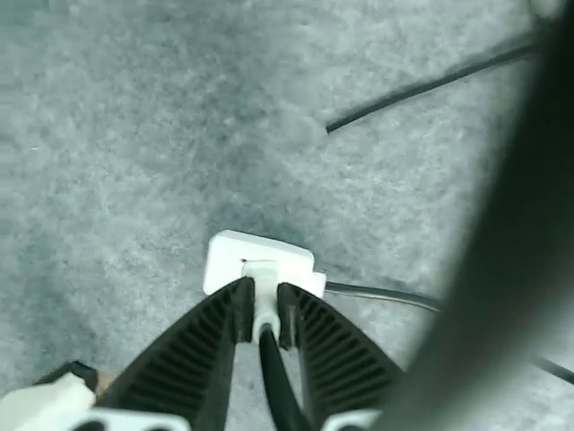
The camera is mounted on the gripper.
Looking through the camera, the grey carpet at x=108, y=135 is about 8.0in away.
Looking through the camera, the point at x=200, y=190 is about 8.0in away.
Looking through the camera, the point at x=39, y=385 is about 8.2in away.
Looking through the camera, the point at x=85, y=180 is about 8.2in away.
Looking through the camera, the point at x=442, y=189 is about 7.5in away.
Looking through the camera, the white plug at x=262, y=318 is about 4.7in away.
